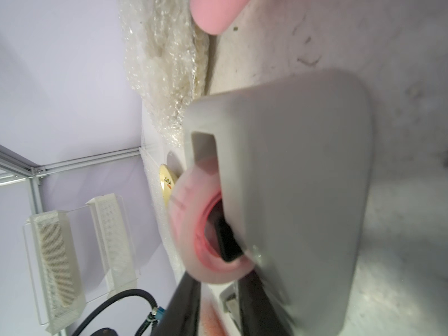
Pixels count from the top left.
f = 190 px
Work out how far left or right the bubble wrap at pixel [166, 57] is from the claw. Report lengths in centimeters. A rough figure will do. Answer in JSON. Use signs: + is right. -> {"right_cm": -4}
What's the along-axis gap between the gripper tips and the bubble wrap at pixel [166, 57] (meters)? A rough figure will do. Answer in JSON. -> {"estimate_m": 0.10}
